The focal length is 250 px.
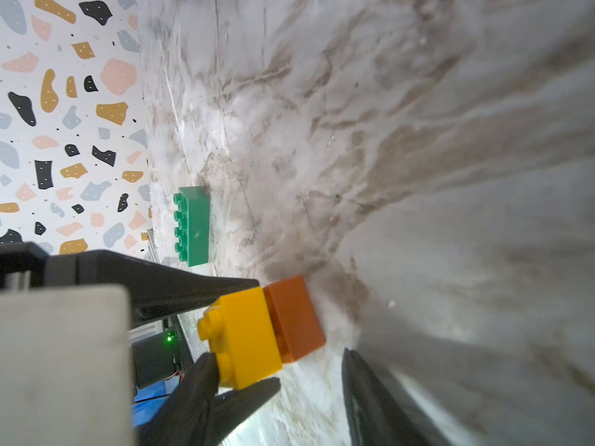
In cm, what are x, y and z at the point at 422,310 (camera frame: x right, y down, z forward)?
(3.7, 2.5, 7.8)

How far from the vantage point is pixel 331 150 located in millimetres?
99

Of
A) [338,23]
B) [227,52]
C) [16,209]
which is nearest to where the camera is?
[338,23]

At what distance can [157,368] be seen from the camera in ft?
1.174

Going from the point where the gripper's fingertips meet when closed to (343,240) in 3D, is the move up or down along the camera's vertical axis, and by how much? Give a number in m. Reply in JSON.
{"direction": "up", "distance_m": 0.044}

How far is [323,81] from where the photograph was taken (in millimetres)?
97

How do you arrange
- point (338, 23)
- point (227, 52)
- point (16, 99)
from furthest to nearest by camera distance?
1. point (16, 99)
2. point (227, 52)
3. point (338, 23)

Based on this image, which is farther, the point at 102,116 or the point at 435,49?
the point at 102,116

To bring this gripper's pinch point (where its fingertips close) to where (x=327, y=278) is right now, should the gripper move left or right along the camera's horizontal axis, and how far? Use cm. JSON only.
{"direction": "right", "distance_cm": 1.9}

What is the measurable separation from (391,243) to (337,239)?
24 mm

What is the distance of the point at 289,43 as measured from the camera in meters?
0.110

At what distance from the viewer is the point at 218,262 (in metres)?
0.217

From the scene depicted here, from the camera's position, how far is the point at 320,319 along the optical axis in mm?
116

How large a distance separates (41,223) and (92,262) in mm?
580

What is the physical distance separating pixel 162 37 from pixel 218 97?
0.600ft

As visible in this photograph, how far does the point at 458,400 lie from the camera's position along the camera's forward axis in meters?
0.074

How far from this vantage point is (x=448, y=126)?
67 millimetres

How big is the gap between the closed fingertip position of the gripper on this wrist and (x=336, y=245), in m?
0.047

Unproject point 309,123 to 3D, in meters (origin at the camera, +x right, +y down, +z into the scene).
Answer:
(0.005, -0.039, 0.106)

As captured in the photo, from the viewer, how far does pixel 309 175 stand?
0.361 feet

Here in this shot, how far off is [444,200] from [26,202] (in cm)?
67.1

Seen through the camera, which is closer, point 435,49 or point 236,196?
point 435,49

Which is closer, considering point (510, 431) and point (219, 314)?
point (510, 431)

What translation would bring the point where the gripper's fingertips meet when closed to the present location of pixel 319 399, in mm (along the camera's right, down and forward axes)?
(16, 31, 29)

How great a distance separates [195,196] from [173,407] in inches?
6.87

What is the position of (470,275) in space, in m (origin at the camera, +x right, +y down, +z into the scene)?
(0.044, 0.013, 0.067)

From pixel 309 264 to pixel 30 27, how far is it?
1.915ft
